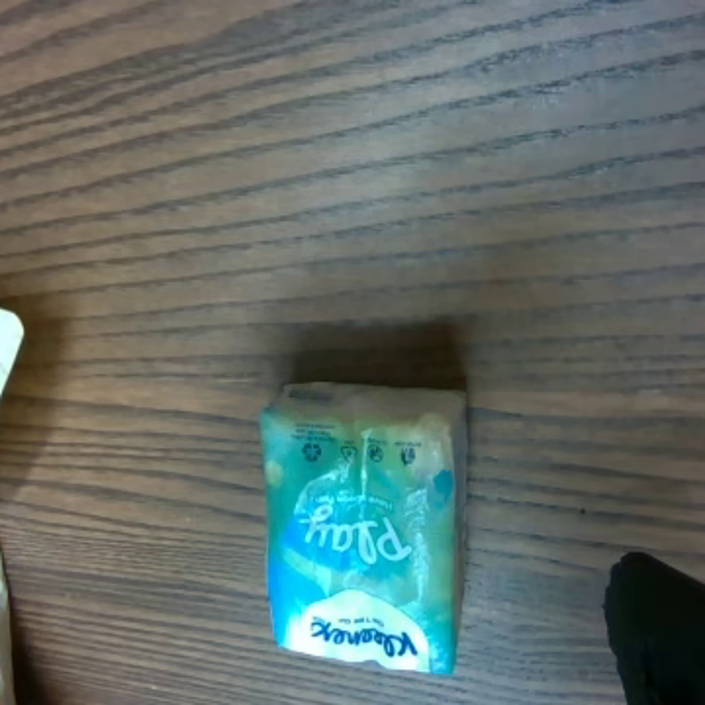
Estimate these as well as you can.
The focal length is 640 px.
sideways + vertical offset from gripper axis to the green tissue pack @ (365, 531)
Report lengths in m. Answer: Right 0.013 m / down 0.024 m
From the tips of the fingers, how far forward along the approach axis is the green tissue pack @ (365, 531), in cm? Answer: About 3.9 cm
